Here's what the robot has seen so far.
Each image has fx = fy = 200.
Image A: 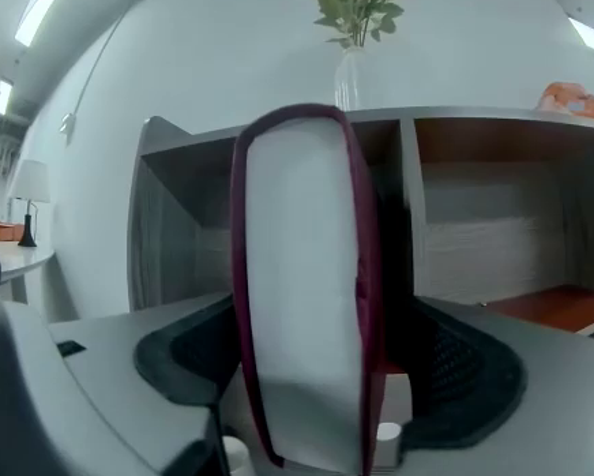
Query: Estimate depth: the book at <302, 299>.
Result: 6.4 cm
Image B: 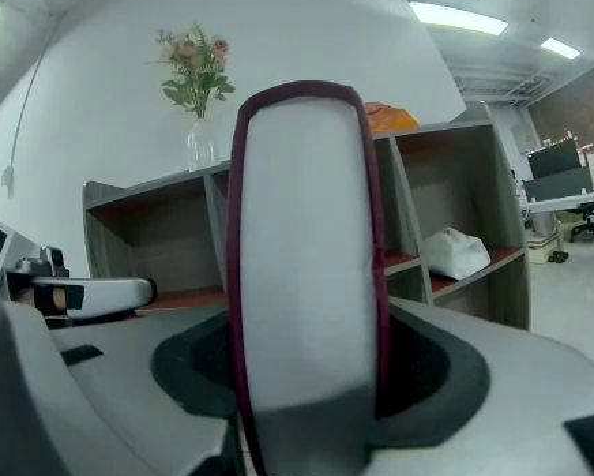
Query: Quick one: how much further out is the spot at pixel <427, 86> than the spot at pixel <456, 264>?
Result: 9.5 cm
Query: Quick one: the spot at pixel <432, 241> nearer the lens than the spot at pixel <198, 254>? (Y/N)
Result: Y
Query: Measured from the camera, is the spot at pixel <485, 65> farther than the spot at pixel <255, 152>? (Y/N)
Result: Y
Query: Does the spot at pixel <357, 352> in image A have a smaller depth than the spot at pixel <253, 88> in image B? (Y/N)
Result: Y
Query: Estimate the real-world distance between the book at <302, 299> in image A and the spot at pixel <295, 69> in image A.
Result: 40.7 cm
